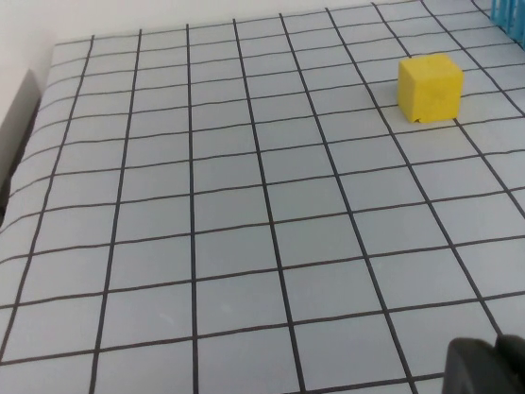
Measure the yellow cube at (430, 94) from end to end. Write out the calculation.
Real size ≈ 5.2 cm
Edges: (430, 55), (430, 121)
Apparent size = 121 - 55 = 66 px
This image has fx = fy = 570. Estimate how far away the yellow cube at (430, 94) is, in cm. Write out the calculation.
Depth = focal length * real size / apparent size = 570 * 5.2 / 66 = 44.9 cm
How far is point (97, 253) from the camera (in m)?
0.356
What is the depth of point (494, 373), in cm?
9.5
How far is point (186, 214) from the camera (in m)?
0.380
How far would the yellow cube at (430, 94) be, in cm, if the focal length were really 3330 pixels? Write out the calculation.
Depth = focal length * real size / apparent size = 3330 * 5.2 / 66 = 262.4 cm
